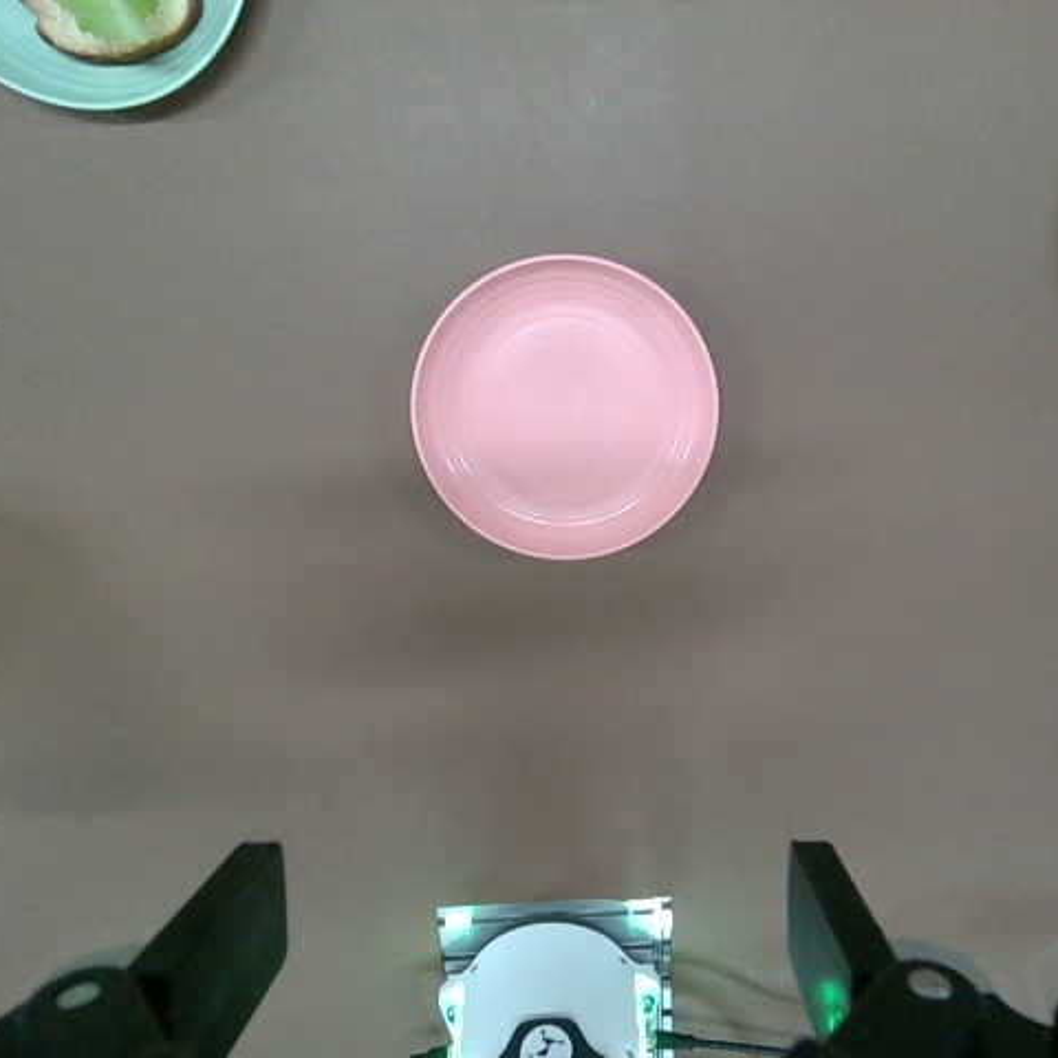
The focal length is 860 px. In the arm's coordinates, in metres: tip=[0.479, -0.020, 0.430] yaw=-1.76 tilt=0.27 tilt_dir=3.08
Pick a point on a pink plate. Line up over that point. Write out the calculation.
Pink plate: at (567, 406)
Going straight down, the gripper lands at: (552, 408)
Offset right in the picture ~ 0.010 m
Offset up in the picture ~ 0.001 m
Picture right, in the arm's axes = (cos(yaw), sin(yaw)) = (cos(-1.76), sin(-1.76)) = (-0.188, -0.982)
Picture up, in the arm's axes = (-sin(yaw), cos(yaw)) = (0.982, -0.188)
Move = offset right * picture right + offset up * picture up = 0.010 * (-0.188, -0.982) + 0.001 * (0.982, -0.188) = (-0.001, -0.010) m
New position = tip + move = (0.479, -0.020) + (-0.001, -0.010) = (0.478, -0.030) m
Length of the move = sqrt((-0.001)**2 + (-0.010)**2) = 0.010 m
Lined up already (within 0.02 m)? 0.010 < 0.02, so yes
